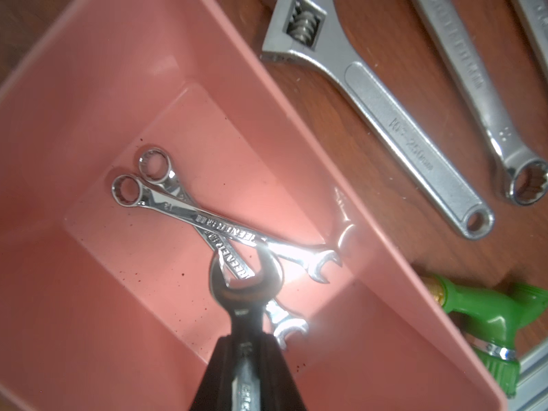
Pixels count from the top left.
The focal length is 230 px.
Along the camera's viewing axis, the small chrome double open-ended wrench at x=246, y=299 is 8.9 cm out.
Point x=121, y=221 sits 15.7 cm from the camera.
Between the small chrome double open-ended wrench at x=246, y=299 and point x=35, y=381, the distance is 10.3 cm.
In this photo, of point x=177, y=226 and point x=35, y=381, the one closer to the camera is point x=35, y=381.
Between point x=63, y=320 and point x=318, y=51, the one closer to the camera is point x=63, y=320.
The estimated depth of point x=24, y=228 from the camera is 12.1 cm.
